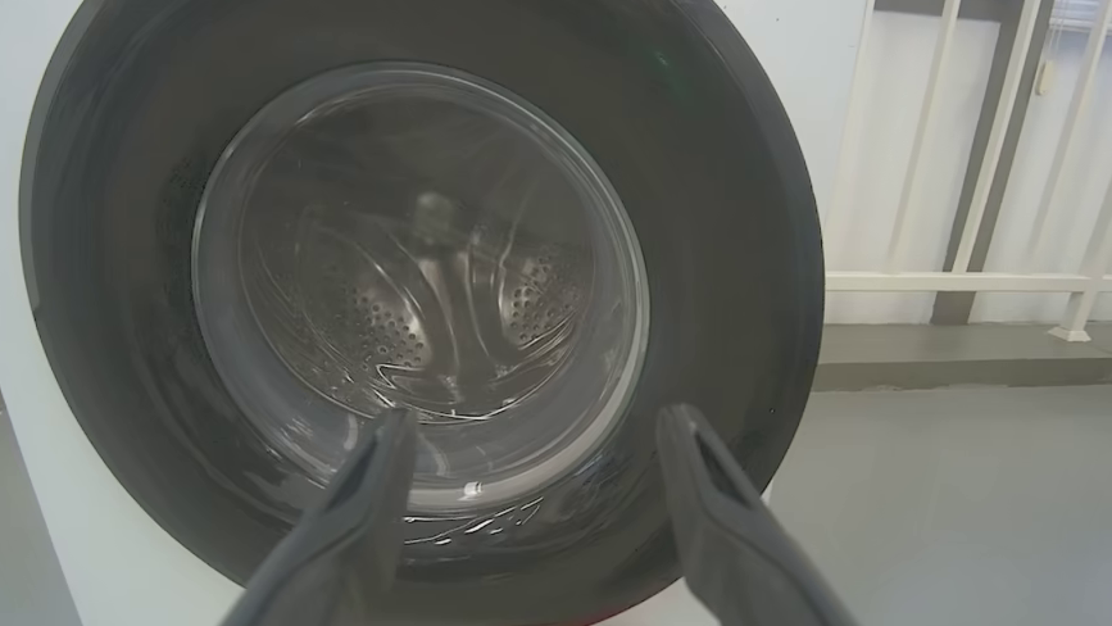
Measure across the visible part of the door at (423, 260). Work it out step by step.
True size ~ 44.6 cm
Endpoints: (23, 260), (822, 260)
Apparent size = 822 - 23 = 799 px
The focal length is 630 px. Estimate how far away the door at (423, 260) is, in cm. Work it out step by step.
Depth = focal length * true size / apparent size = 630 * 44.6 / 799 = 35.2 cm
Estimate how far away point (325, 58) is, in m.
0.347
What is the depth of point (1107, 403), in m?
1.243
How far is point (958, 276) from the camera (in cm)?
144.3
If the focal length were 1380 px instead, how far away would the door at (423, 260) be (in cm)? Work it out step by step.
Depth = focal length * true size / apparent size = 1380 * 44.6 / 799 = 77.0 cm
